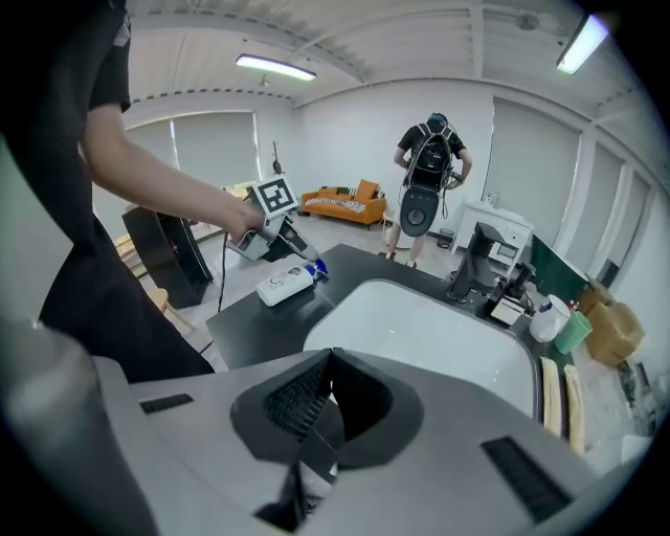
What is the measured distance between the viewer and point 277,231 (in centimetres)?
26.8

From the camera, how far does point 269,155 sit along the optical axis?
301.6 cm

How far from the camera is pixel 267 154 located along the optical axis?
296.8 centimetres

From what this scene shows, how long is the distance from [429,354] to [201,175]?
4042mm

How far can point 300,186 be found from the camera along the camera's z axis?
390.2 centimetres

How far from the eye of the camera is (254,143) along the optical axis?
2.75m

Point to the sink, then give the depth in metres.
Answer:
(440, 325), 0.320 metres

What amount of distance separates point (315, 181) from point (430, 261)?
10.578 feet

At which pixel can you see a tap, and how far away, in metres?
(477, 261), 0.241 metres

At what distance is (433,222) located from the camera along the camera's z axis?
94.63 inches

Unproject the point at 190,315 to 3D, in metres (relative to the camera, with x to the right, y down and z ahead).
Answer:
(-1.385, 0.421, 1.172)

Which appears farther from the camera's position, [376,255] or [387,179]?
[387,179]

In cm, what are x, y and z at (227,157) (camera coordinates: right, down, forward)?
(-222.6, -238.8, 249.2)

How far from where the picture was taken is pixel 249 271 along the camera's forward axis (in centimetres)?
177.1

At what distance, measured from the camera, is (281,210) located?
0.26 metres

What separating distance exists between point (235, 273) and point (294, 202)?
6.071 feet

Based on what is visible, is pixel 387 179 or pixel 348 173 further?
pixel 348 173

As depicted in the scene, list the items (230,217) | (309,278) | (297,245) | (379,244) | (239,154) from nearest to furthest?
(230,217), (297,245), (309,278), (379,244), (239,154)

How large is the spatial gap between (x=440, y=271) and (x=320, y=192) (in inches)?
117.10
